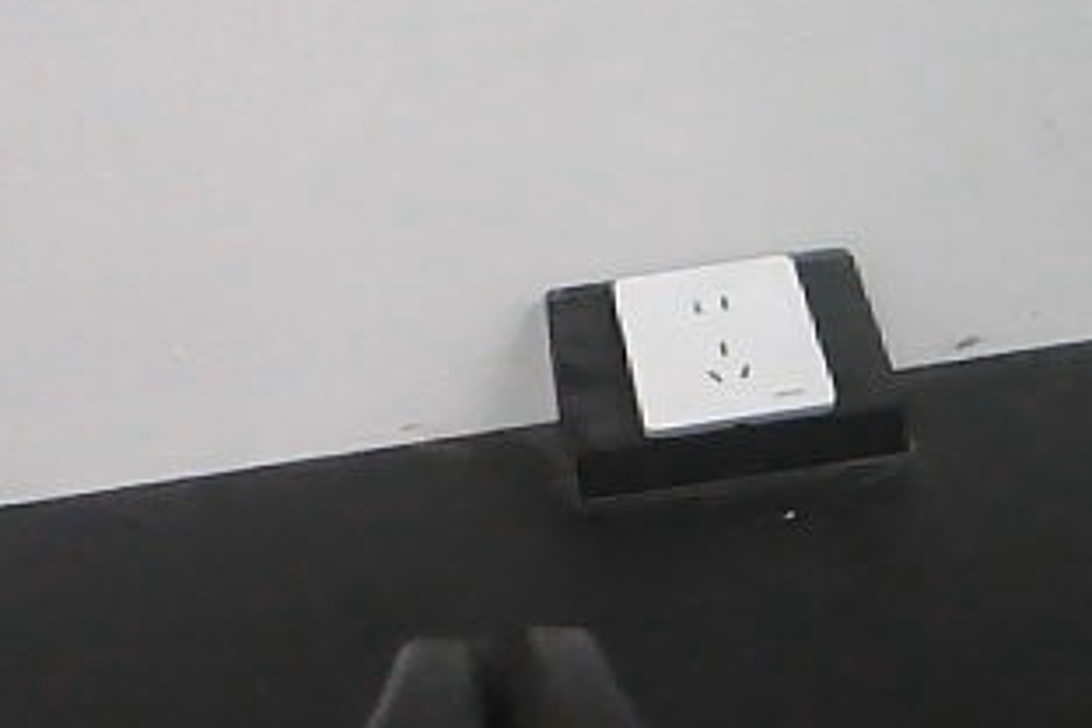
Operator: Estimate the camera's range to the wall socket near (722, 341).
Robot: 76.8 cm
Operator: Any idea how wide the wall socket near (722, 341) is?
Robot: 8.7 cm
